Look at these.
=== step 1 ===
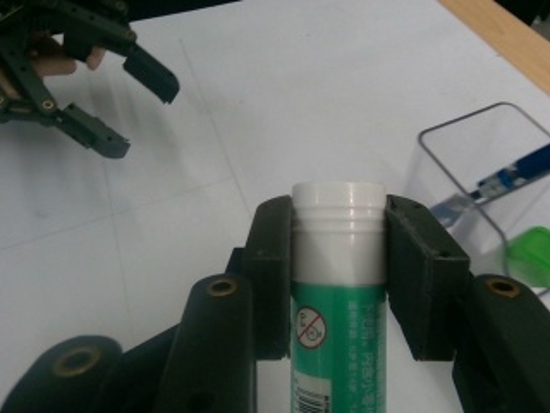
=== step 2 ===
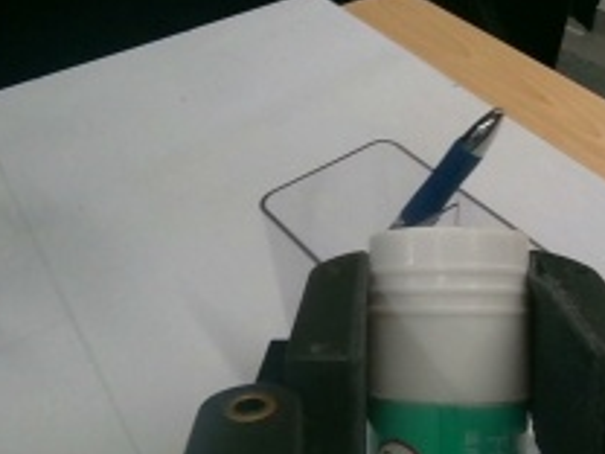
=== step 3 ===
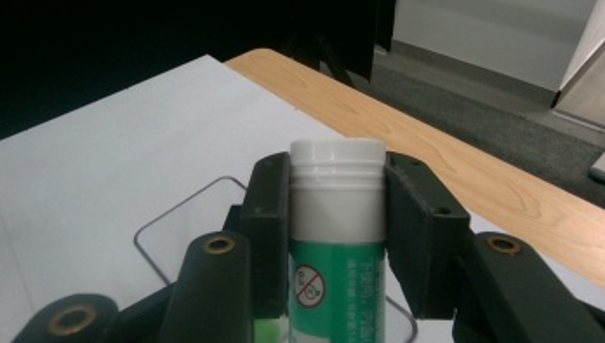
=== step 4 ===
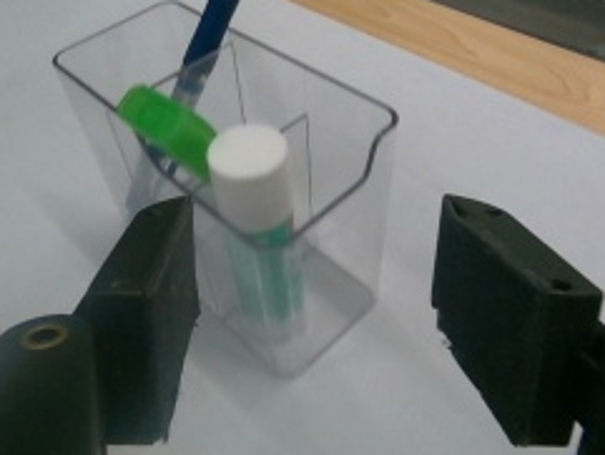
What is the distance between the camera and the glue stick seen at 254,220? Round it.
16cm
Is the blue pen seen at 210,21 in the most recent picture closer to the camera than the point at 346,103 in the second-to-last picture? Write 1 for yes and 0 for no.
1
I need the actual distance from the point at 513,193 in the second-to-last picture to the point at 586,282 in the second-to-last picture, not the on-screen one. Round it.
10cm
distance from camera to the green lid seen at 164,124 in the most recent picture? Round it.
16cm
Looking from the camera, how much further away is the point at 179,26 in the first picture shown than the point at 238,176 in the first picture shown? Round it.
11cm
